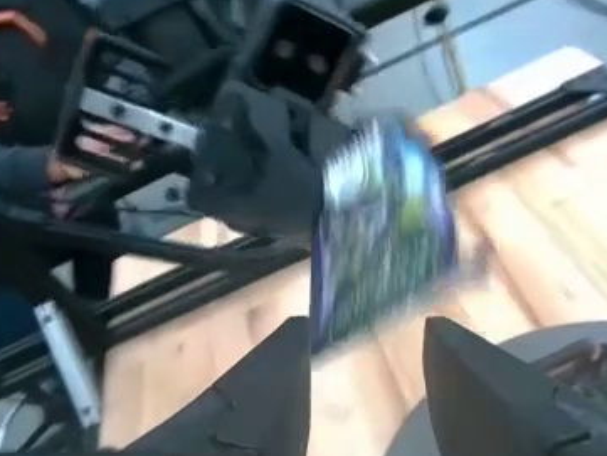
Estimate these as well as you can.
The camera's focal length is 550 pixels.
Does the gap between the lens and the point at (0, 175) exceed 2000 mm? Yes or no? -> No.
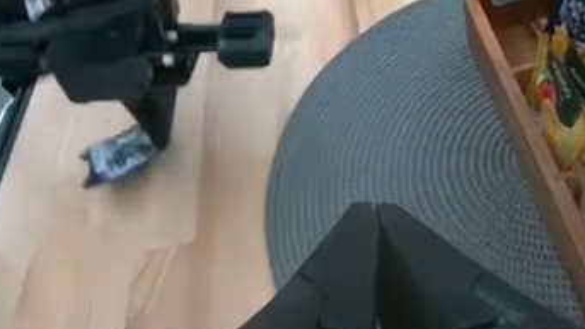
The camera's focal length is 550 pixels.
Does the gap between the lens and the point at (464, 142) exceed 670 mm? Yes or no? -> No.
